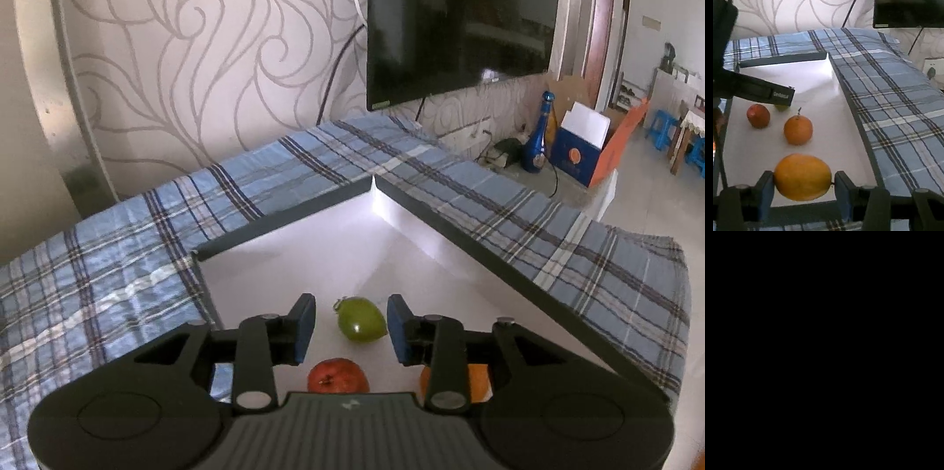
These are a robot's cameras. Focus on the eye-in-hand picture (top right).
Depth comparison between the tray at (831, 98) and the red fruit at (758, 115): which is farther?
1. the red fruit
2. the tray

2.

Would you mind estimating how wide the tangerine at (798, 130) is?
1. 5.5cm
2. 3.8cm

2.

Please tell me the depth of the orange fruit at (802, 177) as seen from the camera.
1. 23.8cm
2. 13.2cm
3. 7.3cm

2.

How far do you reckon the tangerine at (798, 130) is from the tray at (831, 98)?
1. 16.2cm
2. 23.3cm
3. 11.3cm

3.

